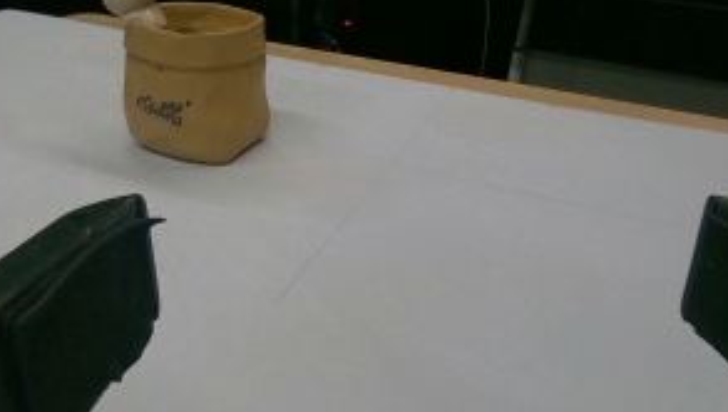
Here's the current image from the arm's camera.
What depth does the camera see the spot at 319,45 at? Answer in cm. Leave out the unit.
202.9
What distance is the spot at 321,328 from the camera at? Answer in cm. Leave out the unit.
20.9
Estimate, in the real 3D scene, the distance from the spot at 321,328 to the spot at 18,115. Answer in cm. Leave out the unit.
28.7
